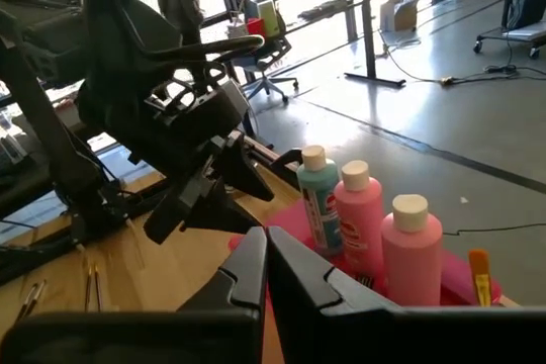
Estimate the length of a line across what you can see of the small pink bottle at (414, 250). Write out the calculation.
Real size ≈ 4.7 cm
Edge pixels: (383, 250), (441, 250)
Size in the image = 441 - 383 = 58 px
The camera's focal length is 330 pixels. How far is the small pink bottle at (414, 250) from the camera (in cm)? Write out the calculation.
Distance = focal length * real size / size in the image = 330 * 4.7 / 58 = 26.7 cm
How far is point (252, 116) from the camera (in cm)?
315.4
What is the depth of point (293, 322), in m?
0.073
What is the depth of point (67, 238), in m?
0.679
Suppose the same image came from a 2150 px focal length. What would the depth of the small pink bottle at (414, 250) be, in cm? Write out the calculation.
Distance = focal length * real size / size in the image = 2150 * 4.7 / 58 = 174.2 cm
